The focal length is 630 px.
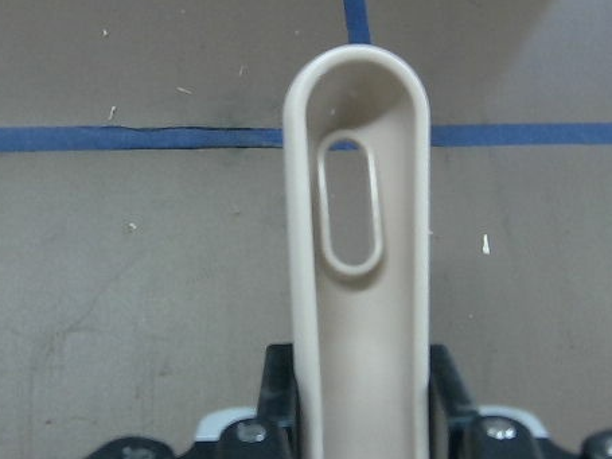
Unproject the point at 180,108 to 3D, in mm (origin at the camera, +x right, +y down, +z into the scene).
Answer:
(-50, -48, 251)

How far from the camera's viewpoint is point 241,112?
0.833 feet

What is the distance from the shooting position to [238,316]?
0.228 m

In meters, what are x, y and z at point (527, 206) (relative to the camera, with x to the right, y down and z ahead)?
(0.091, -0.009, 0.256)

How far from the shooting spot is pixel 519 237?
0.824ft

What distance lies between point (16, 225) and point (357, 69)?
0.507 ft

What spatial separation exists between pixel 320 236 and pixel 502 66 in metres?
0.171

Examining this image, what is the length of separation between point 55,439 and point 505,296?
169mm

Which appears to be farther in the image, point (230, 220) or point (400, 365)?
point (230, 220)

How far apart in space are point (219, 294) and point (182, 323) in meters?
0.017

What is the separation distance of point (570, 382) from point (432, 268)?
6.6 centimetres

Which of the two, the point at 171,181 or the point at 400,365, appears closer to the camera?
the point at 400,365

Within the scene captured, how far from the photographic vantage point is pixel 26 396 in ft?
0.695

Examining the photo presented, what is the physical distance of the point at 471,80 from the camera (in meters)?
0.272

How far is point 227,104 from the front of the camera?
0.834ft

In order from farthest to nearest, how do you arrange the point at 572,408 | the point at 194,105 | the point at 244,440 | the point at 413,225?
the point at 194,105
the point at 572,408
the point at 413,225
the point at 244,440

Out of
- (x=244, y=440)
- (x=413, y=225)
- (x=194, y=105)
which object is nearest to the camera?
(x=244, y=440)

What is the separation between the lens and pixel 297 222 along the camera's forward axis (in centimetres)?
13.0

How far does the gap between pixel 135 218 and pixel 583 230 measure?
0.584 ft

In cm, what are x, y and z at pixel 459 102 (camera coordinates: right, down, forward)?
(6.6, -5.4, 26.8)

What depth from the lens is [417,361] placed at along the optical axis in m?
0.141

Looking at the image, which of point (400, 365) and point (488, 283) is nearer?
point (400, 365)

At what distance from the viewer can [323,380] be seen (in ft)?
0.510
